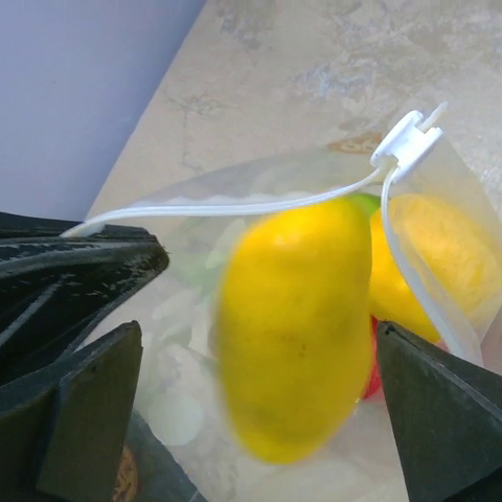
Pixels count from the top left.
Input: How much approach distance remains between the fingertips and the yellow fruit at 451,241? Give it in inches.
Output: 2.3 in
Input: Sideways distance, fingertips to the yellow fruit at 451,241? Give it in inches.
Output: Right 3.3 in
